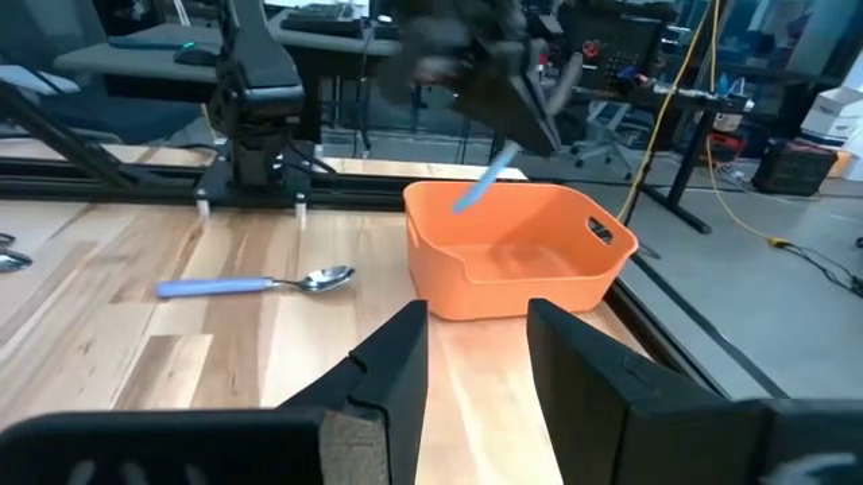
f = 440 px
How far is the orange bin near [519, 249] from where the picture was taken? 50.2 cm
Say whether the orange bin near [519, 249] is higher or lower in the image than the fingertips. higher
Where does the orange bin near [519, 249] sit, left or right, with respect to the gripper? right
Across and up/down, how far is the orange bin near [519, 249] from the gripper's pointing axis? right by 8.1 cm / down by 12.8 cm
